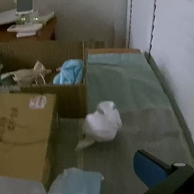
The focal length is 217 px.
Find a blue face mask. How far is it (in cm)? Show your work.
Position in the image: (71, 72)
Opposite edges: (58, 72), (83, 72)
Size in the image = 83 - 58 = 25 px
Actual size ~ 4.0 cm
Distance = focal length * actual size / size in the image = 217 * 4.0 / 25 = 34.7 cm
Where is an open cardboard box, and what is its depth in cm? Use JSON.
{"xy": [72, 101], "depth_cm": 30.2}
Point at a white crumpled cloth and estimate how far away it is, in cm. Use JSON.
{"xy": [103, 123], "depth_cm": 25.9}
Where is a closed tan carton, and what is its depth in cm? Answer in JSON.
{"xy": [14, 131], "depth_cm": 23.1}
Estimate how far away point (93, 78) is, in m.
0.403
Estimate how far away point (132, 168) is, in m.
0.246
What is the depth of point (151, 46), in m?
0.492
